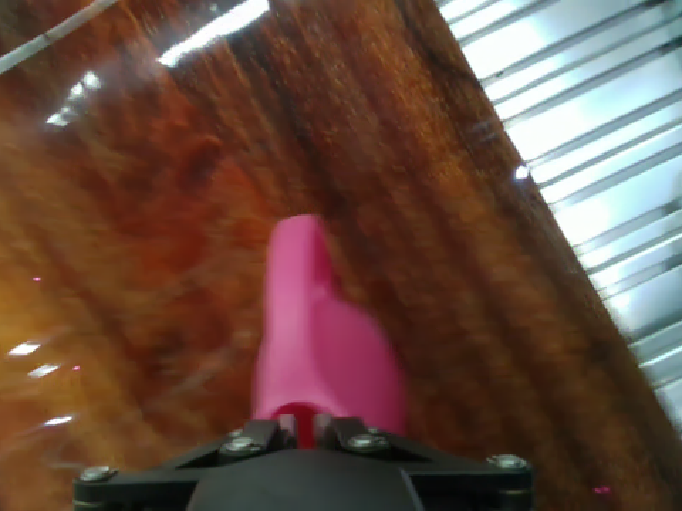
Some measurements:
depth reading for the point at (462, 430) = 20.5 inches
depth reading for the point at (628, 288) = 20.6 inches
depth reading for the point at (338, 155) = 21.4 inches
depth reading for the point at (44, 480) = 21.1 inches
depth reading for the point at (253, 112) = 21.7 inches
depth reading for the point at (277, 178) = 21.5 inches
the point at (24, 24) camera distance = 22.5 inches
